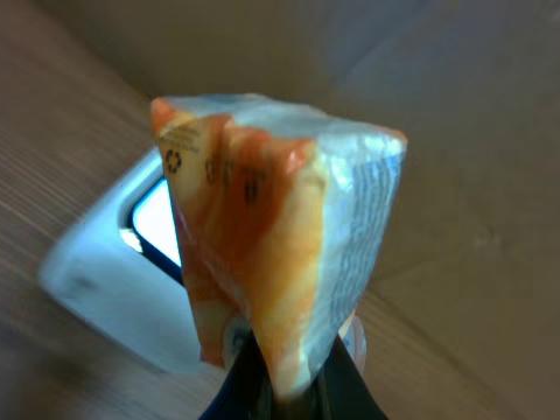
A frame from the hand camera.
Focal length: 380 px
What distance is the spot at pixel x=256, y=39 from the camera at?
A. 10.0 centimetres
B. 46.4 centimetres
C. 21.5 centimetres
C
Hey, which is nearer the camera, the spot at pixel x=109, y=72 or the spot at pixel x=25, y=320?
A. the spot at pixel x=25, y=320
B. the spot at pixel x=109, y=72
A
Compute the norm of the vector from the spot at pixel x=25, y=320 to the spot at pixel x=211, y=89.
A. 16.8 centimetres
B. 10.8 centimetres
A
